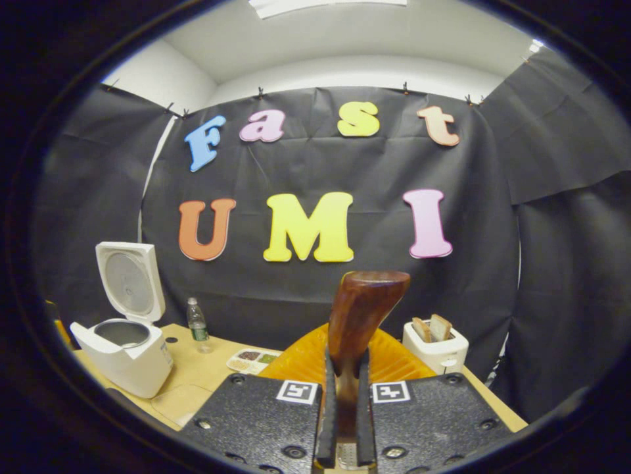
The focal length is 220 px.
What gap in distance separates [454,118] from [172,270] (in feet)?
5.396

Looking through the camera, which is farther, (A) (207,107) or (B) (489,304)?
(A) (207,107)

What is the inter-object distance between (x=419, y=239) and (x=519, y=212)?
50.8cm

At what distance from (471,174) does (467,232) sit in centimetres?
30.1

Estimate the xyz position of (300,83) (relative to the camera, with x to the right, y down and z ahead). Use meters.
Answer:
(-0.137, -1.032, 0.934)

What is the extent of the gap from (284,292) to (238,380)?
31.26 inches

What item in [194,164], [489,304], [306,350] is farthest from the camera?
[194,164]

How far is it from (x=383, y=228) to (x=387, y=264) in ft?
0.505

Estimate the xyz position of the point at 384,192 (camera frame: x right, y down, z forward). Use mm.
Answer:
(270, -201, 787)

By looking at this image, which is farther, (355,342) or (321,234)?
(321,234)

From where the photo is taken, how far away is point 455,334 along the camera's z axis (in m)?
0.376

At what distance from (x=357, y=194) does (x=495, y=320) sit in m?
0.885

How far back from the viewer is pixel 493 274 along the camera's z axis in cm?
62.3

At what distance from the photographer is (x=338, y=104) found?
2.874ft

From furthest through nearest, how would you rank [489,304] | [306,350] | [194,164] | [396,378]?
[194,164] > [489,304] > [306,350] > [396,378]

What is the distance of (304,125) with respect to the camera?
895 millimetres

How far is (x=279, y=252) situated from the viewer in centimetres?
85.3

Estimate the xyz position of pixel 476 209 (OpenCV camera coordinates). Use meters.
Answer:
(0.656, -0.138, 0.680)

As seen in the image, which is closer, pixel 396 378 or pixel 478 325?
pixel 396 378

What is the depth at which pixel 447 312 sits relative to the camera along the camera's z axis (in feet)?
2.194

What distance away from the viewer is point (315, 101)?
2.914ft

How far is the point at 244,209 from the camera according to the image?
88.0 centimetres

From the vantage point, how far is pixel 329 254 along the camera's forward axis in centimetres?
80.9
